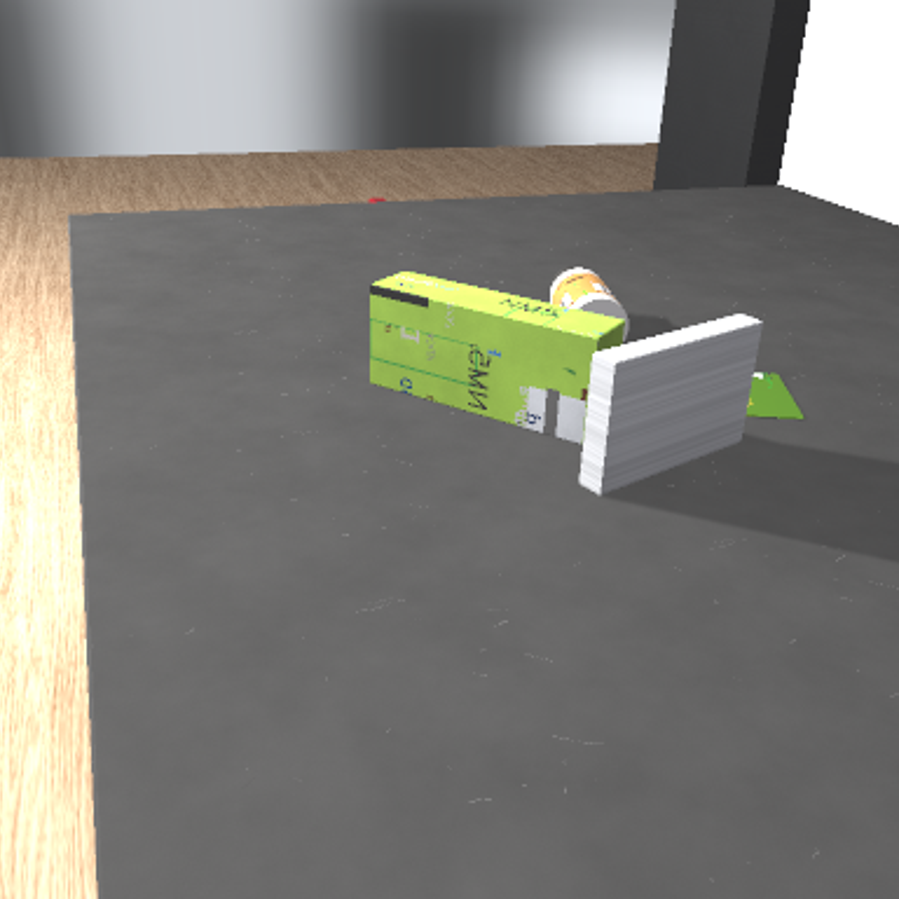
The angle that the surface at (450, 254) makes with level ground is 0°.
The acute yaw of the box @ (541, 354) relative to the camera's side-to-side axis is 32°.
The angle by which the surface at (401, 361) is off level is 90°.
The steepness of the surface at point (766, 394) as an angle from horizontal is 0°.
